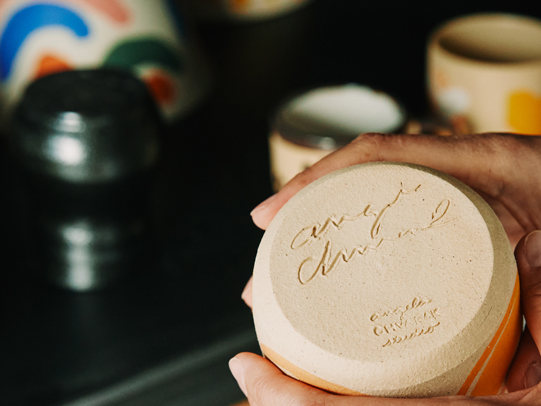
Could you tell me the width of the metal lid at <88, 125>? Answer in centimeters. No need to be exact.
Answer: ~7 cm.
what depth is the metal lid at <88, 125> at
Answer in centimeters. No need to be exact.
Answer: ~56 cm.
